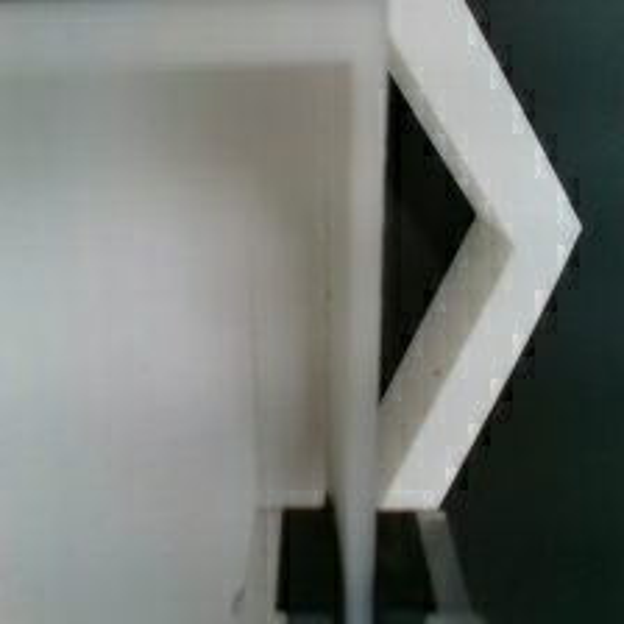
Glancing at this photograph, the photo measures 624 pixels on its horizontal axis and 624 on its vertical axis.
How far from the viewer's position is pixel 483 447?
0.694ft

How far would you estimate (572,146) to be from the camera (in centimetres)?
19.0

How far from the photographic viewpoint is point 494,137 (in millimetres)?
158

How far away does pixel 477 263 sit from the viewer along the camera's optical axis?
18.0 cm

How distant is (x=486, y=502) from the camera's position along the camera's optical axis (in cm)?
21.7

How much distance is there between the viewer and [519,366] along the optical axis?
8.13 inches

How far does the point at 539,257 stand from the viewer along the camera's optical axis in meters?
0.168

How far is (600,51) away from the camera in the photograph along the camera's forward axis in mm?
184

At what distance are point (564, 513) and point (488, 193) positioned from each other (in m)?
0.123

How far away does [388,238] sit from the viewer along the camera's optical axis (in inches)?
7.32

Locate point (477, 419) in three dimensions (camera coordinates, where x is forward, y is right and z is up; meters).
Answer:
(0.176, 0.064, -0.025)

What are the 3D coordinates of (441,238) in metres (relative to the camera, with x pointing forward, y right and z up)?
(0.190, 0.054, 0.017)

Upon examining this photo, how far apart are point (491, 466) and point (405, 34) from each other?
0.424ft

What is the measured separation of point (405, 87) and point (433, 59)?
0.067 feet

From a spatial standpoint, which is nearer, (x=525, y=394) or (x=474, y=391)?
(x=474, y=391)

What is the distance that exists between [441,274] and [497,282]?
2.8 centimetres

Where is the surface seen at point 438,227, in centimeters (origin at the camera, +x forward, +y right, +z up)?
(18.9, 5.2, 1.9)

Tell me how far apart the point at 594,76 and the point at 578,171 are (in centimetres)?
2.3

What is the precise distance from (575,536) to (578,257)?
0.086m

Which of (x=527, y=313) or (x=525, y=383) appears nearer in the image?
(x=527, y=313)

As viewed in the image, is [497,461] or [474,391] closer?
[474,391]
